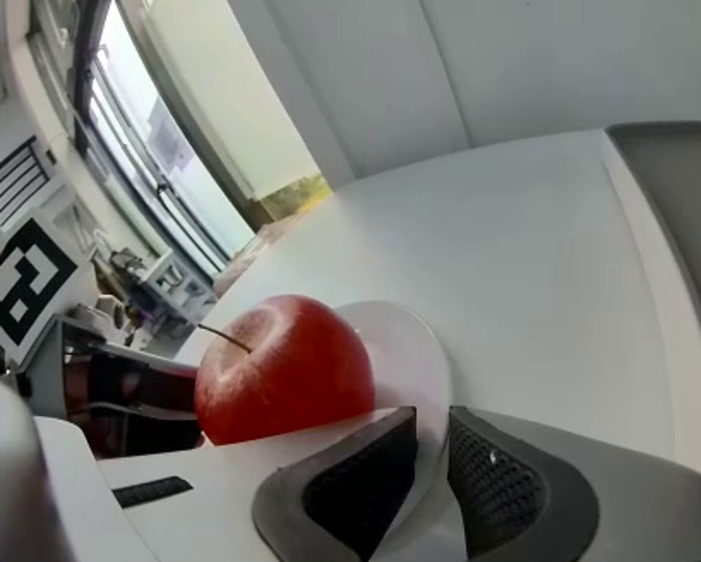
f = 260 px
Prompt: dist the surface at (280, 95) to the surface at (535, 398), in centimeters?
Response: 71 centimeters

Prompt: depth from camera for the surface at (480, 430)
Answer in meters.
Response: 0.07 meters

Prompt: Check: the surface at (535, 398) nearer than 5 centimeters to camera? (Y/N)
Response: N

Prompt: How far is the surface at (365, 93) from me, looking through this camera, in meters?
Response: 0.47 meters

